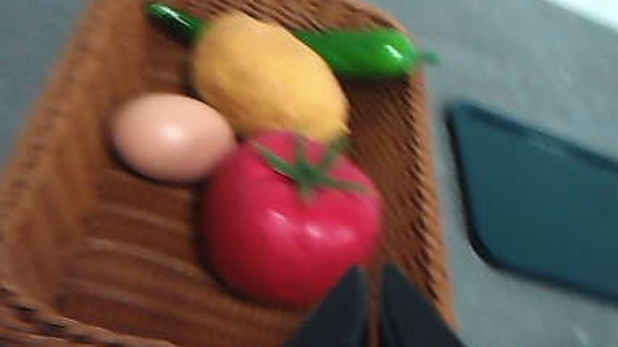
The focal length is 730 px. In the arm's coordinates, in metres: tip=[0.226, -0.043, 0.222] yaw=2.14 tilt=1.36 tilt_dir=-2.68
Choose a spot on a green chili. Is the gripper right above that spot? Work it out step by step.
Green chili: at (359, 54)
Spot straight below the gripper: below the picture
Gap right in the picture ≈ 0.051 m
Gap up in the picture ≈ 0.309 m
Picture right, in the arm's axes = (cos(yaw), sin(yaw)) = (cos(2.14), sin(2.14)) = (-0.539, 0.842)
Picture up, in the arm's axes = (-sin(yaw), cos(yaw)) = (-0.842, -0.539)
Move = gap right × picture right + gap up × picture up = 0.051 × (-0.539, 0.842) + 0.309 × (-0.842, -0.539) = (-0.288, -0.124) m
Target = tip + move = (0.226, -0.043) + (-0.288, -0.124) = (-0.062, -0.167) m
Length of the move = √((-0.288)² + (-0.124)²) = 0.314 m
Lined up (within 0.02 m)? 0.314 ≥ 0.02, so no
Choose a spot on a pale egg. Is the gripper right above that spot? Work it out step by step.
Pale egg: at (170, 137)
Spot straight below the gripper: below the picture
Gap right in the picture ≈ -0.036 m
Gap up in the picture ≈ 0.199 m
Picture right, in the arm's axes = (cos(yaw), sin(yaw)) = (cos(2.14), sin(2.14)) = (-0.539, 0.842)
Picture up, in the arm's axes = (-sin(yaw), cos(yaw)) = (-0.842, -0.539)
Move = gap right × picture right + gap up × picture up = -0.036 × (-0.539, 0.842) + 0.199 × (-0.842, -0.539) = (-0.148, -0.138) m
Target = tip + move = (0.226, -0.043) + (-0.148, -0.138) = (0.078, -0.181) m
Length of the move = √((-0.148)² + (-0.138)²) = 0.202 m
Lined up (within 0.02 m)? 0.202 ≥ 0.02, so no
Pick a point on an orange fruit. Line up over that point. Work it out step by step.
Orange fruit: at (270, 75)
Spot straight below the gripper: below the picture
Gap right in the picture ≈ 0.000 m
Gap up in the picture ≈ 0.248 m
Picture right, in the arm's axes = (cos(yaw), sin(yaw)) = (cos(2.14), sin(2.14)) = (-0.539, 0.842)
Picture up, in the arm's axes = (-sin(yaw), cos(yaw)) = (-0.842, -0.539)
Move = gap right × picture right + gap up × picture up = 0.000 × (-0.539, 0.842) + 0.248 × (-0.842, -0.539) = (-0.209, -0.134) m
Target = tip + move = (0.226, -0.043) + (-0.209, -0.134) = (0.017, -0.177) m
Length of the move = √((-0.209)² + (-0.134)²) = 0.248 m
Lined up before moving (within 0.02 m)? 0.248 ≥ 0.02, so no
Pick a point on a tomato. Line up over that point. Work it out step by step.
Tomato: at (291, 223)
Spot straight below the gripper: below the picture
Gap right in the picture ≈ 0.022 m
Gap up in the picture ≈ 0.144 m
Picture right, in the arm's axes = (cos(yaw), sin(yaw)) = (cos(2.14), sin(2.14)) = (-0.539, 0.842)
Picture up, in the arm's axes = (-sin(yaw), cos(yaw)) = (-0.842, -0.539)
Move = gap right × picture right + gap up × picture up = 0.022 × (-0.539, 0.842) + 0.144 × (-0.842, -0.539) = (-0.133, -0.059) m
Target = tip + move = (0.226, -0.043) + (-0.133, -0.059) = (0.093, -0.102) m
Length of the move = √((-0.133)² + (-0.059)²) = 0.145 m
Lined up before moving (within 0.02 m)? 0.145 ≥ 0.02, so no
